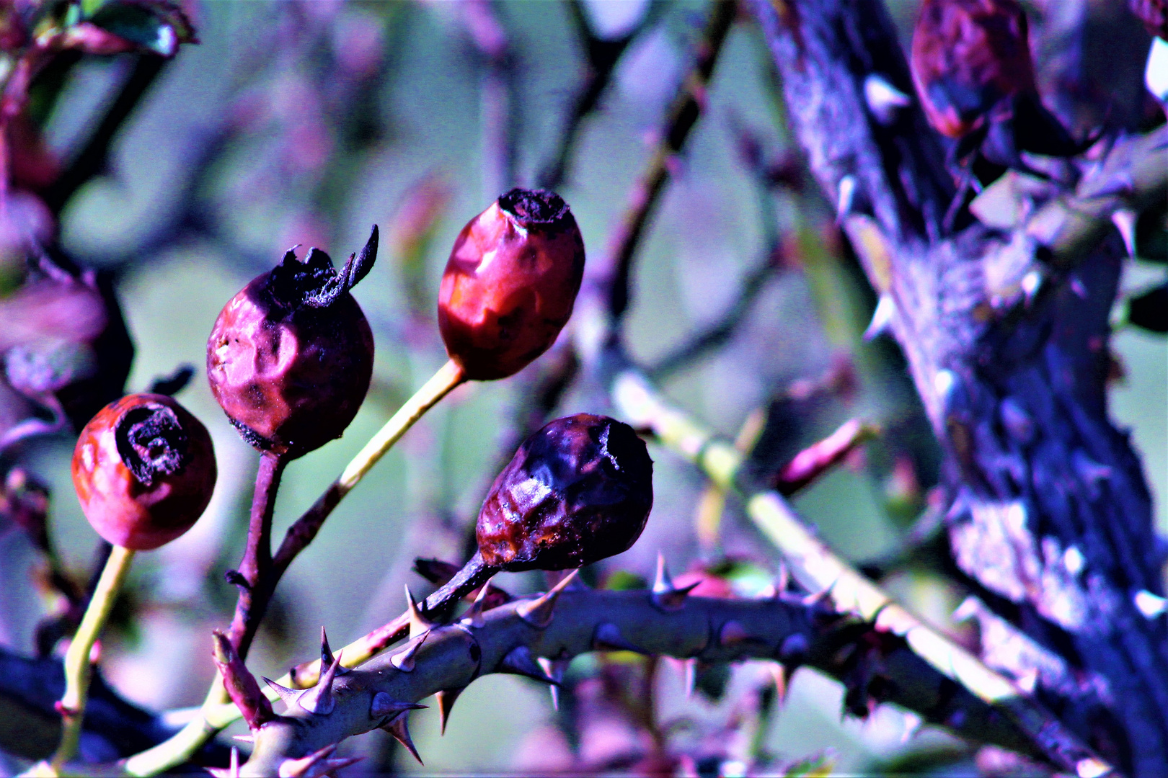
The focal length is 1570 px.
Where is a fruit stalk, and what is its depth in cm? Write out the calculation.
Position in the image: (84, 649)
Endpoints: (54, 768), (117, 546)
Apparent size = sqrt((117 - 54)**2 + (768 - 546)**2) = 231 px
Real size ~ 1.8 cm
Depth = focal length * real size / apparent size = 1570 * 1.8 / 231 = 12.2 cm
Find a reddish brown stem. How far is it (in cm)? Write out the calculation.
Position in the image: (256, 557)
Endpoints: (242, 657), (272, 454)
Apparent size = sqrt((272 - 242)**2 + (657 - 454)**2) = 205 px
Real size ~ 1.6 cm
Depth = focal length * real size / apparent size = 1570 * 1.6 / 205 = 12.3 cm
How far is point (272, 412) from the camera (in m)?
0.115
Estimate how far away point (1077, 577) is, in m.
0.165
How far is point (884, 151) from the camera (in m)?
0.164
